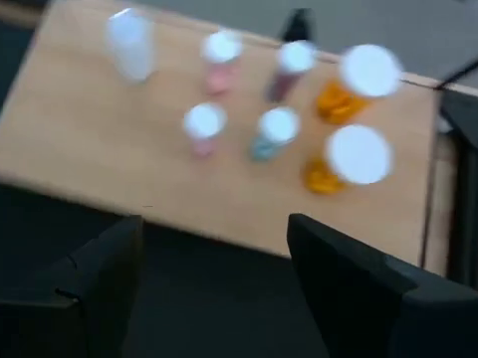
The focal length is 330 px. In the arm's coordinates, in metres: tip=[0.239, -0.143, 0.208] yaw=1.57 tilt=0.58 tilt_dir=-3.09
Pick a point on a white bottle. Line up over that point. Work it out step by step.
White bottle: pixel (128, 29)
Where the gripper would land: (210, 246)
Gap right in the image ≈ -0.066 m
Gap up in the image ≈ 0.166 m
Image right, in the arm's axes = (cos(yaw), sin(yaw)) = (cos(1.57), sin(1.57)) = (0.001, 1.000)
Image up, in the arm's axes = (-sin(yaw), cos(yaw)) = (-1.000, 0.001)
Move = gap right × image right + gap up × image up = -0.066 × (0.001, 1.000) + 0.166 × (-1.000, 0.001) = (-0.166, -0.066) m
Goal = tip + move = (0.239, -0.143) + (-0.166, -0.066) = (0.073, -0.209) m
Length of the move = √((-0.166)² + (-0.066)²) = 0.179 m
Lined up before moving (within 0.02 m)? 0.179 ≥ 0.02, so no
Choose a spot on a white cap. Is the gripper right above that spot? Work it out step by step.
White cap: pixel (358, 148)
Where the gripper would land: (210, 246)
Gap right in the image ≈ 0.105 m
Gap up in the image ≈ 0.067 m
Image right, in the arm's axes = (cos(yaw), sin(yaw)) = (cos(1.57), sin(1.57)) = (0.001, 1.000)
Image up, in the arm's axes = (-sin(yaw), cos(yaw)) = (-1.000, 0.001)
Move = gap right × image right + gap up × image up = 0.105 × (0.001, 1.000) + 0.067 × (-1.000, 0.001) = (-0.067, 0.105) m
Goal = tip + move = (0.239, -0.143) + (-0.067, 0.105) = (0.172, -0.038) m
Length of the move = √((-0.067)² + 0.105²) = 0.125 m
Lined up (within 0.02 m)? 0.125 ≥ 0.02, so no
